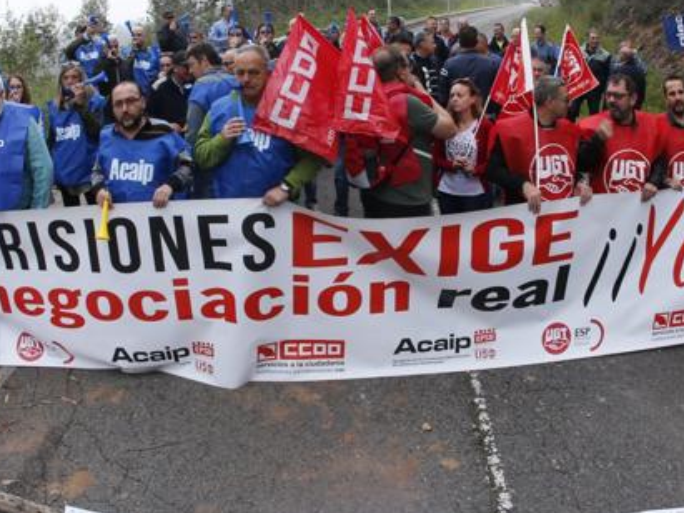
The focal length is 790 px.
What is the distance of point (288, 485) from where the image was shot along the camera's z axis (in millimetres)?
4233

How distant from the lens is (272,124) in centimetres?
454

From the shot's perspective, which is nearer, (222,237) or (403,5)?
(222,237)

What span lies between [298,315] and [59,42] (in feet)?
83.7

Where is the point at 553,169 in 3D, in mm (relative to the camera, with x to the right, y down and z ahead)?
(1396, -577, 5179)

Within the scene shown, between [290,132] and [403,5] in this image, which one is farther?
[403,5]

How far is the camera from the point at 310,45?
4.50 meters

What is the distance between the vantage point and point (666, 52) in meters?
17.9

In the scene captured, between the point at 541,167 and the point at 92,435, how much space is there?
3248 mm

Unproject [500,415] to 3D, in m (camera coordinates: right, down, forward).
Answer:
(0.97, 0.97, 4.79)

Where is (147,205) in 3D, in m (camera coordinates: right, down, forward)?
(-1.15, -0.30, 4.79)

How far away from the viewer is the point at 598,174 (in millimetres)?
5431

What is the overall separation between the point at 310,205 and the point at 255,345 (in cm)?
307

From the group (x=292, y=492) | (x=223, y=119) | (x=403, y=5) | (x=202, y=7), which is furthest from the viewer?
(x=403, y=5)

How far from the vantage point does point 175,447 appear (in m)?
4.59

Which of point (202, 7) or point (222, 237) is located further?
point (202, 7)

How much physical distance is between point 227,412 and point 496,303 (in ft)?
5.98

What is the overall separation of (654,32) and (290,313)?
59.9 ft

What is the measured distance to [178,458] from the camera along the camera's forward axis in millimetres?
4492

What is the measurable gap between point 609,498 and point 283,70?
287 centimetres

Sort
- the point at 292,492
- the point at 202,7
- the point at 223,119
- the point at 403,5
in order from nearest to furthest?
the point at 292,492, the point at 223,119, the point at 202,7, the point at 403,5

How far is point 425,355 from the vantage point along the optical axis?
5.12 meters

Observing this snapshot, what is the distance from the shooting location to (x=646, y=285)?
5182 mm
